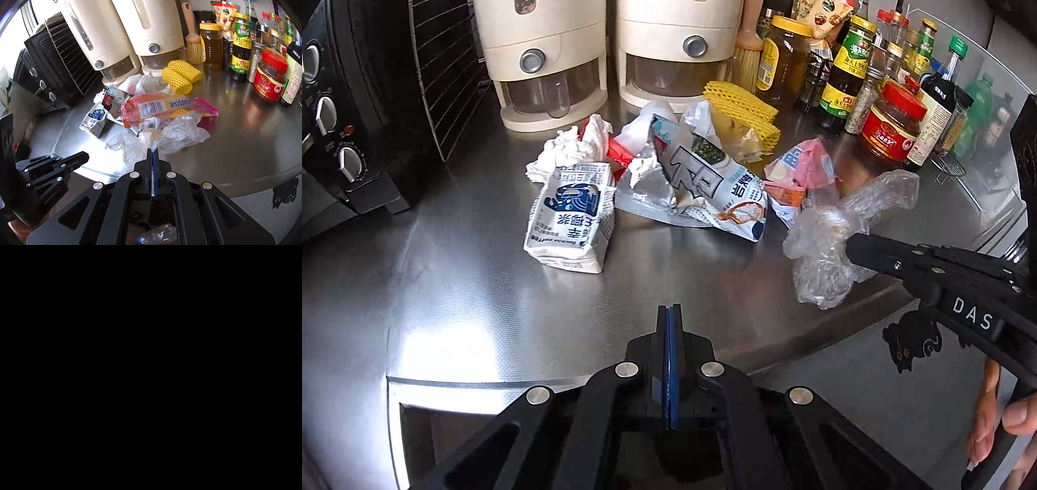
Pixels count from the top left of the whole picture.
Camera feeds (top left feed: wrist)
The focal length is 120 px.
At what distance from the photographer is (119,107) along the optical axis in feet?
0.691

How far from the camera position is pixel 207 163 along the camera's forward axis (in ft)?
0.490

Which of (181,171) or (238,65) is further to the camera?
(238,65)

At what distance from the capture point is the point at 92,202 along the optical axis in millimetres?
49

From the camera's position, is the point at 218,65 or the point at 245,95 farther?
the point at 218,65

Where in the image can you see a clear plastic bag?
(175,134)

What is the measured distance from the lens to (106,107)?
0.200m

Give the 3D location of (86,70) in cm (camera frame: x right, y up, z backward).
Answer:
(-26.8, 22.4, -39.1)

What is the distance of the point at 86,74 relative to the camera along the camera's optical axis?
0.400m

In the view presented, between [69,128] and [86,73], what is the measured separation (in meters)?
0.248

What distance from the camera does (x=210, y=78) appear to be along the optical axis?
259mm

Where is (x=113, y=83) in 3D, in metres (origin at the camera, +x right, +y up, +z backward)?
(-0.127, 0.137, -0.362)

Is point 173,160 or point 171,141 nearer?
point 171,141

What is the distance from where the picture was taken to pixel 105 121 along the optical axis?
0.806ft

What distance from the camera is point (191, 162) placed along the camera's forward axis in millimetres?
158

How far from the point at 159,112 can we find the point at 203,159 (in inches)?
3.81

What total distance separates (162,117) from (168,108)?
0.050 ft

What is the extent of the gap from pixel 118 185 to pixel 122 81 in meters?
0.356
